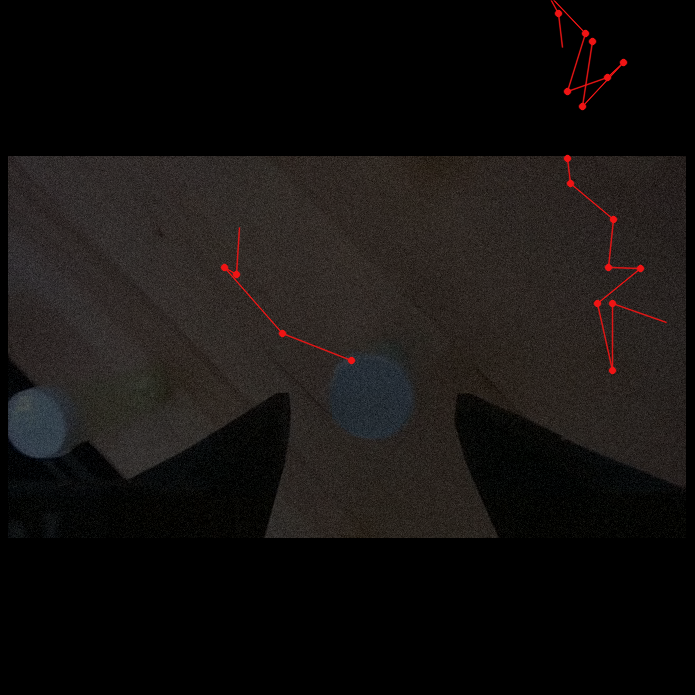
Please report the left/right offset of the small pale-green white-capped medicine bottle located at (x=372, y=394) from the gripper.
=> left 0.2 cm
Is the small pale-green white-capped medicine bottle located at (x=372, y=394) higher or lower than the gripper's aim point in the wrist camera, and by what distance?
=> up 0.5 cm
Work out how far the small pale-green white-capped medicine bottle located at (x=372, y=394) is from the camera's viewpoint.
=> about 10.6 cm
